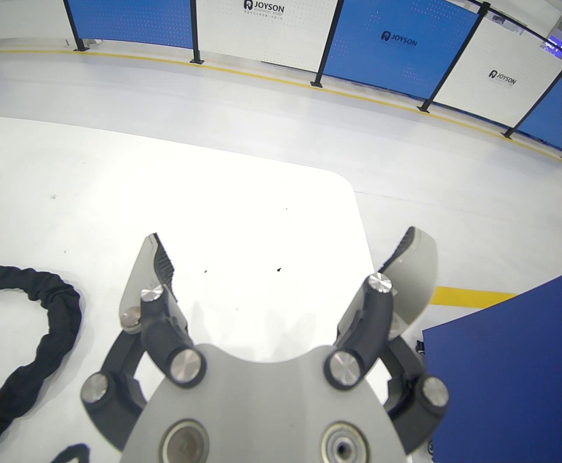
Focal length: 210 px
**Question:** What's the camera depth reading for the spot at pixel column 298, row 16? (in m)
**Answer:** 1.986 meters

**Question:** Which of the spot at pixel column 488, row 206 or the spot at pixel column 214, row 263 is the shorter distance from the camera?
**Answer:** The spot at pixel column 214, row 263

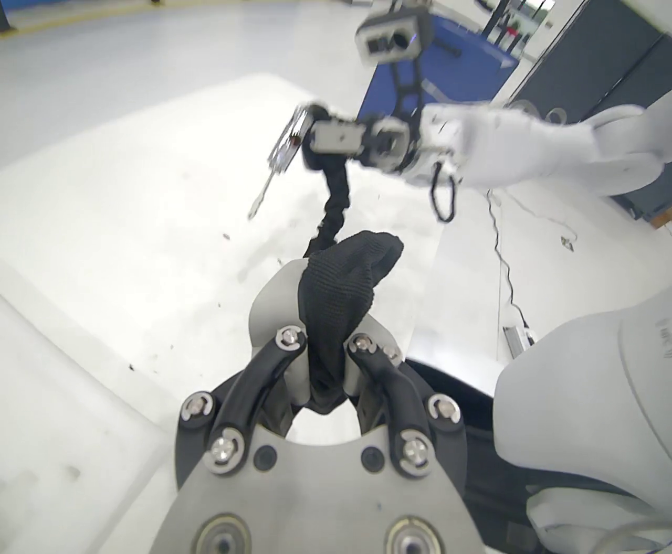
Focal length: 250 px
**Question:** What's the camera depth reading for the spot at pixel column 436, row 221? (in m)
**Answer:** 0.503 meters

**Question:** Which of the spot at pixel column 374, row 229 or the spot at pixel column 98, row 88 is the shorter distance from the camera?
**Answer:** The spot at pixel column 374, row 229

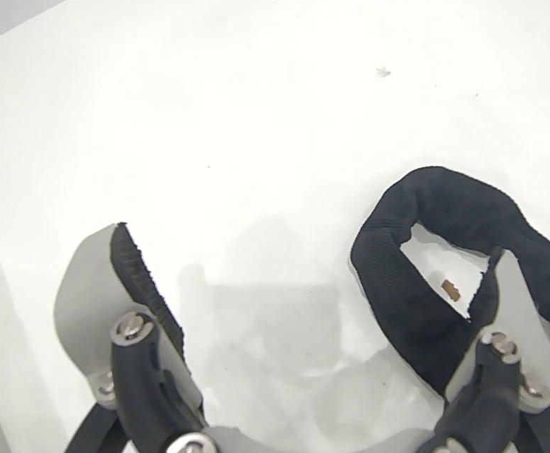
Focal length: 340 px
**Question:** What's the camera depth reading for the small brown scrap at pixel column 450, row 287? (in m)
**Answer:** 0.154 meters

**Question:** Which of the spot at pixel column 411, row 372 or the spot at pixel column 205, row 178 is the shorter distance from the camera?
**Answer:** The spot at pixel column 411, row 372

